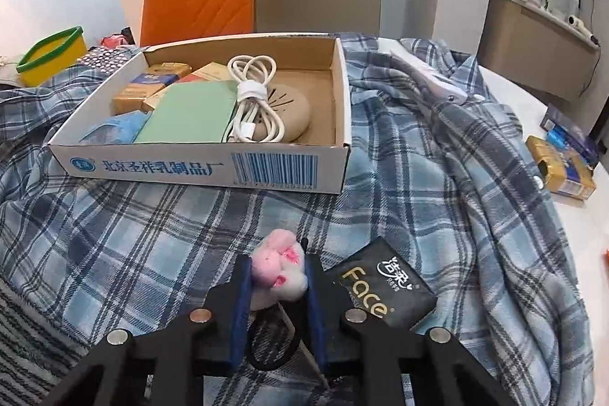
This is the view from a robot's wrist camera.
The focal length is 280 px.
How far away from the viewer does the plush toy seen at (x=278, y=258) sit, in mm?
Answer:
118 mm
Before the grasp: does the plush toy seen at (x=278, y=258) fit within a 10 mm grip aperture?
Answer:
No
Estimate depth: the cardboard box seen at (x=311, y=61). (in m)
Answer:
0.281 m
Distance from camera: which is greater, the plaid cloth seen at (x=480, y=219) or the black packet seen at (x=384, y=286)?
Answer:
The plaid cloth
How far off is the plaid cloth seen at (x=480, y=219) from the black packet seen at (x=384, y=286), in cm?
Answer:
8.3 cm
